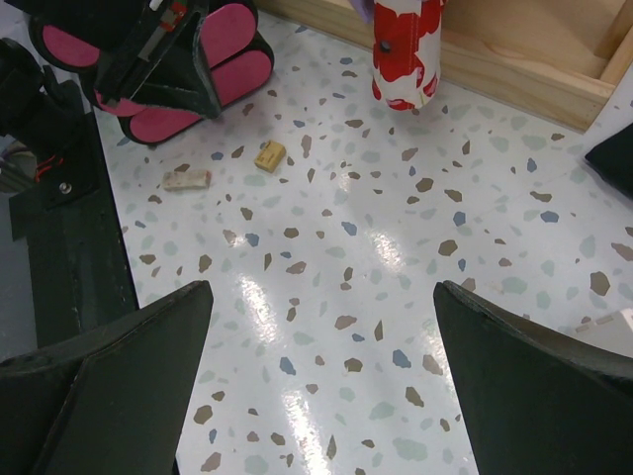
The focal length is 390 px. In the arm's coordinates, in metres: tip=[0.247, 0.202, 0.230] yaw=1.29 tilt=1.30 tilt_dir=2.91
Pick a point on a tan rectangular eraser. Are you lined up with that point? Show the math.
Tan rectangular eraser: pixel (196, 178)
Spot straight below the gripper: (367, 360)
Gap right in the picture ≈ -0.181 m
Gap up in the picture ≈ 0.199 m
Picture right, in the arm's axes = (cos(yaw), sin(yaw)) = (cos(1.29), sin(1.29)) = (0.277, 0.961)
Picture up, in the arm's axes = (-sin(yaw), cos(yaw)) = (-0.961, 0.277)
Move = gap right × picture right + gap up × picture up = -0.181 × (0.277, 0.961) + 0.199 × (-0.961, 0.277) = (-0.241, -0.119) m
New position = tip + move = (0.247, 0.202) + (-0.241, -0.119) = (0.006, 0.083) m
Length of the move = √((-0.241)² + (-0.119)²) = 0.269 m
Lined up (within 0.02 m)? 0.269 ≥ 0.02, so no
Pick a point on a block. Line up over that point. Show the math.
Block: pixel (273, 152)
Spot straight below the gripper: (367, 360)
Gap right in the picture ≈ -0.092 m
Gap up in the picture ≈ 0.220 m
Picture right, in the arm's axes = (cos(yaw), sin(yaw)) = (cos(1.29), sin(1.29)) = (0.277, 0.961)
Picture up, in the arm's axes = (-sin(yaw), cos(yaw)) = (-0.961, 0.277)
Move = gap right × picture right + gap up × picture up = -0.092 × (0.277, 0.961) + 0.220 × (-0.961, 0.277) = (-0.237, -0.027) m
New position = tip + move = (0.247, 0.202) + (-0.237, -0.027) = (0.010, 0.175) m
Length of the move = √((-0.237)² + (-0.027)²) = 0.239 m
Lined up already (within 0.02 m)? 0.239 ≥ 0.02, so no
